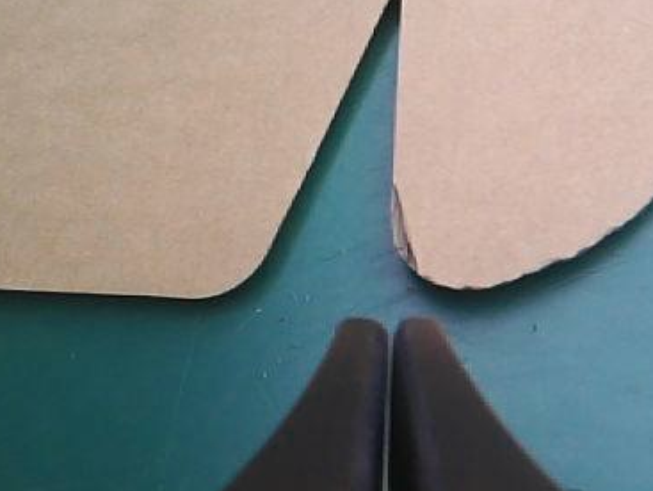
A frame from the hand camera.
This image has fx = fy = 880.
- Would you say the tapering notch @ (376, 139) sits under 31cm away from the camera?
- Yes.
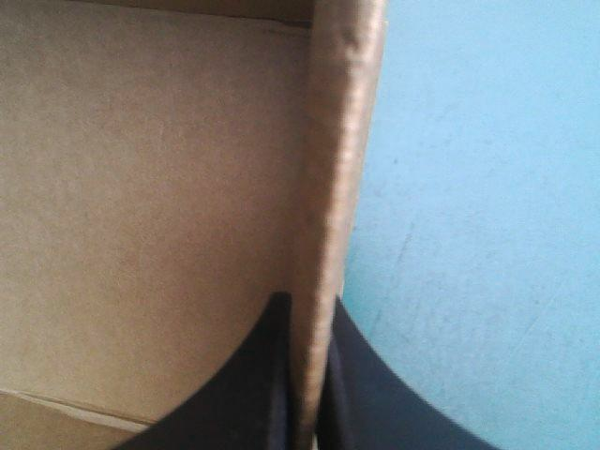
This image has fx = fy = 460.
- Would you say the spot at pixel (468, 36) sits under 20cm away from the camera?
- No.
